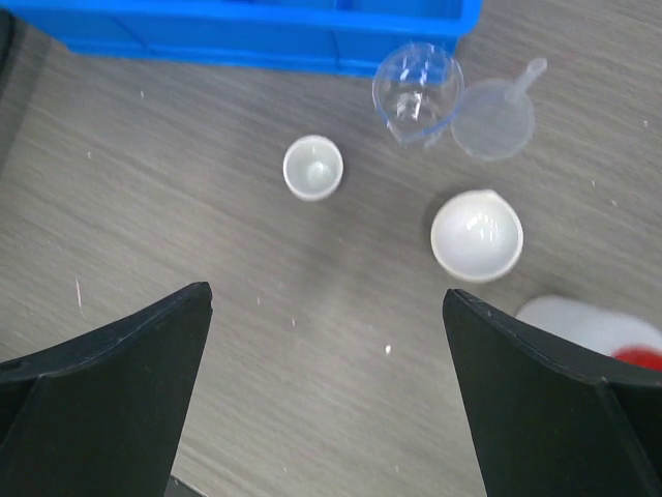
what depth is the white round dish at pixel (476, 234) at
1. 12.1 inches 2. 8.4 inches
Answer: 1. 12.1 inches
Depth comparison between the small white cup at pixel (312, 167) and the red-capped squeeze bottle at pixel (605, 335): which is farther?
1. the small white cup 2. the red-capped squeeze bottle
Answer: 1. the small white cup
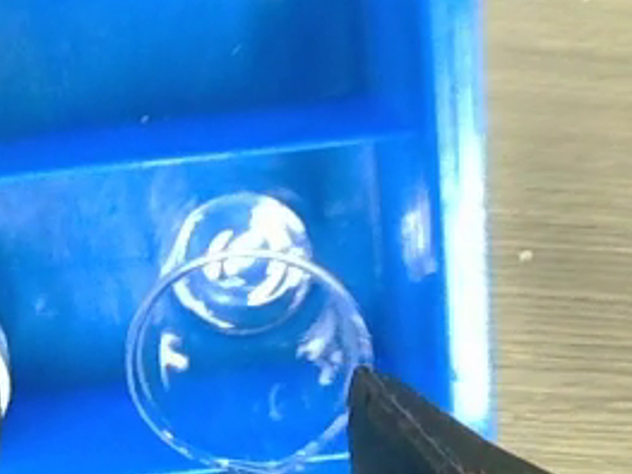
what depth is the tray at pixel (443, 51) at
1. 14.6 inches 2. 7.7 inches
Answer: 2. 7.7 inches
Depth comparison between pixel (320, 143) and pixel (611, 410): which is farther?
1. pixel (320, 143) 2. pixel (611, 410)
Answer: 2. pixel (611, 410)
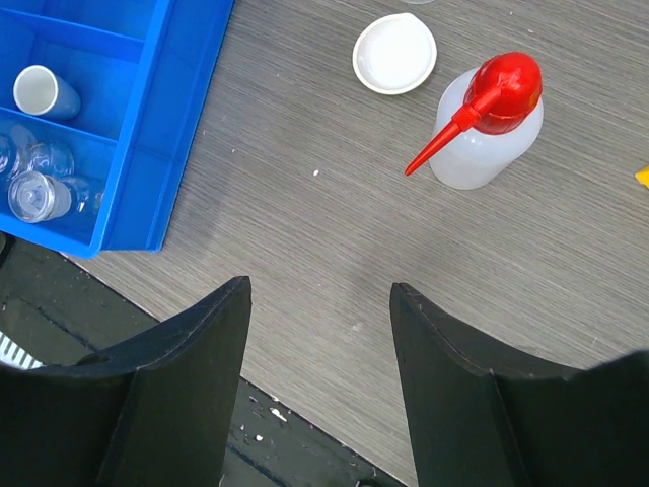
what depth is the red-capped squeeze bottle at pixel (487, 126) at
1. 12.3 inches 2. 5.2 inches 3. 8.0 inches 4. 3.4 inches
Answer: 3. 8.0 inches
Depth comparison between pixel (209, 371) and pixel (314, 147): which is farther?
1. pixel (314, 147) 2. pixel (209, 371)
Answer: 1. pixel (314, 147)
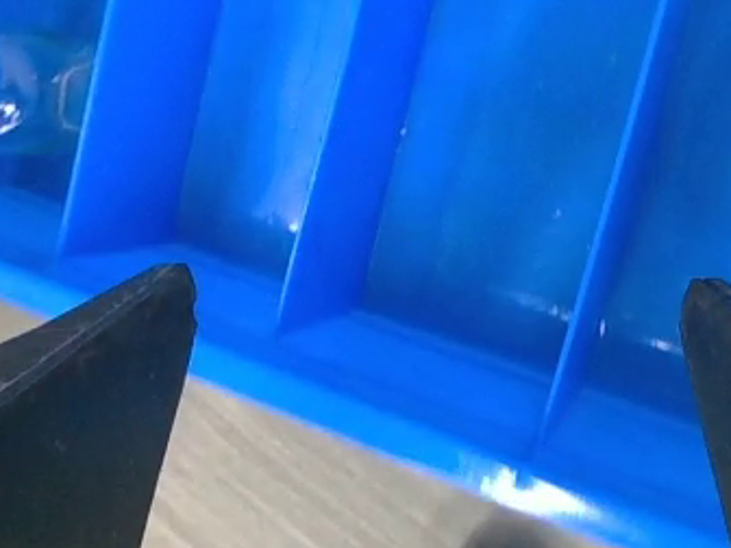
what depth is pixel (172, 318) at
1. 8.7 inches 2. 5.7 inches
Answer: 2. 5.7 inches
